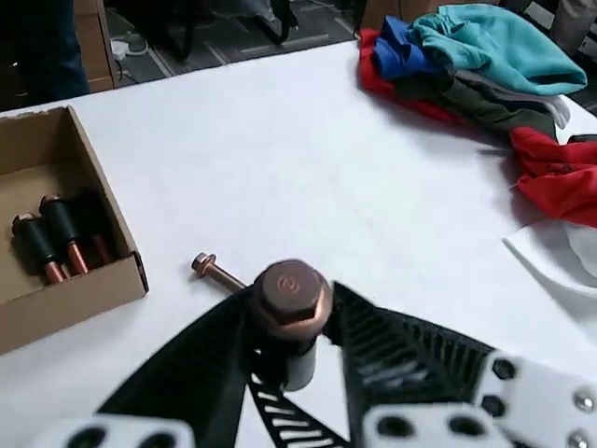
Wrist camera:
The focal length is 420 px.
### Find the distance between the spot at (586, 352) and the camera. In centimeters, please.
Somewhere near 32.0 centimeters.

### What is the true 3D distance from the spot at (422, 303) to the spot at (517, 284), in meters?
Around 0.090 meters, point to point.

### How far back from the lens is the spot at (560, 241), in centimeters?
It's about 38.7 centimeters away.

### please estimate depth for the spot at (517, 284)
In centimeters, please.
Approximately 35.2 centimeters.

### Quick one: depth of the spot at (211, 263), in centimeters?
The camera is 32.8 centimeters from the spot at (211, 263).

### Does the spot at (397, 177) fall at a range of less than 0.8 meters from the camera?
yep

